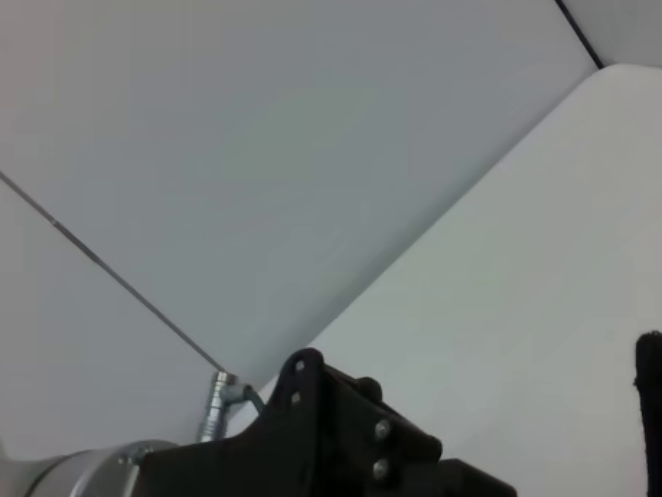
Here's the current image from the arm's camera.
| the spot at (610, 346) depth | 0.53 metres. |
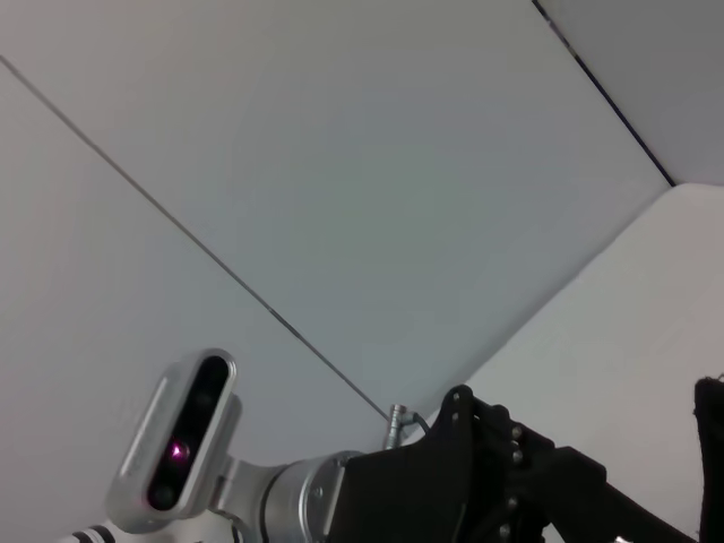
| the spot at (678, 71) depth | 0.65 metres. |
